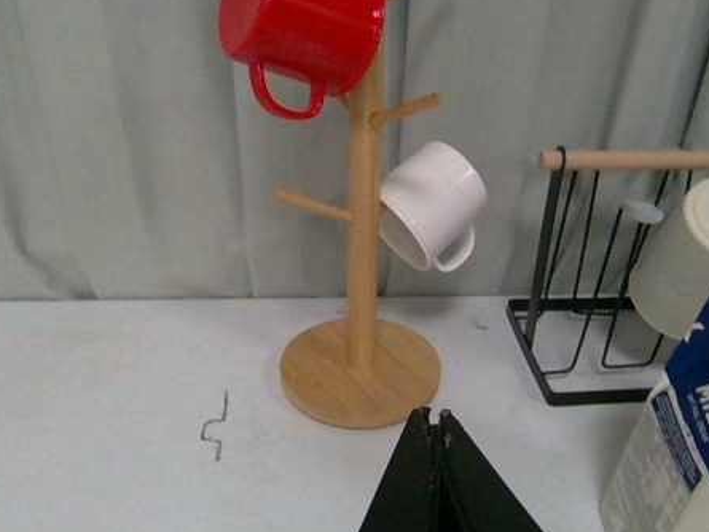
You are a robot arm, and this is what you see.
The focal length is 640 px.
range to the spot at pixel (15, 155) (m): 0.50
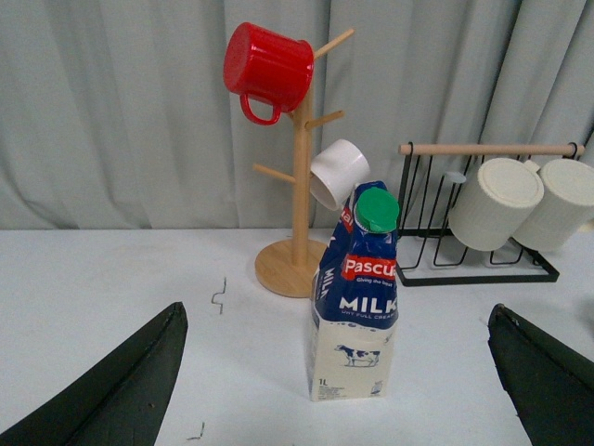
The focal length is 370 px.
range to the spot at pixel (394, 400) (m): 0.36
